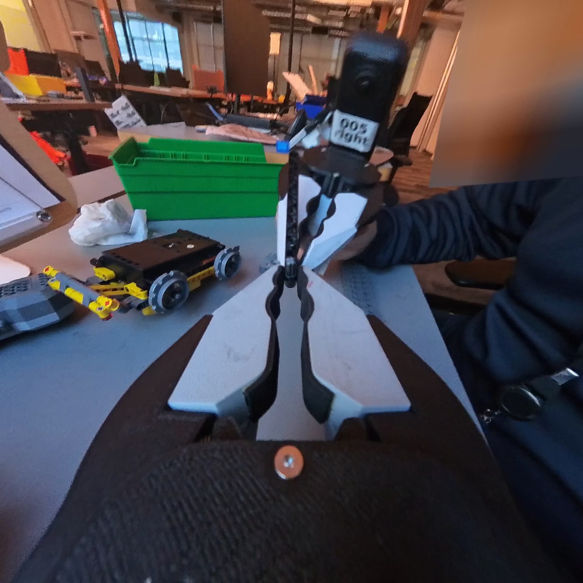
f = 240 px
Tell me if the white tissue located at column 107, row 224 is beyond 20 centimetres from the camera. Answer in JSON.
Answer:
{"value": true}
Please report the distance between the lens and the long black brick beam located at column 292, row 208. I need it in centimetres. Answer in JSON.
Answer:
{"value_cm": 16.1}
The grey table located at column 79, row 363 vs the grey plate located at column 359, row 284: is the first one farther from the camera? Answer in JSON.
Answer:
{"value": false}
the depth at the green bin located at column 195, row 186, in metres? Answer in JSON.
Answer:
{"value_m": 0.417}
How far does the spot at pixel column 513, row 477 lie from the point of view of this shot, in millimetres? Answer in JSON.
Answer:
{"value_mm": 217}
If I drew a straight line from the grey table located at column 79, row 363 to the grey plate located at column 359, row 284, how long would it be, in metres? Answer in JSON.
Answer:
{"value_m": 0.309}
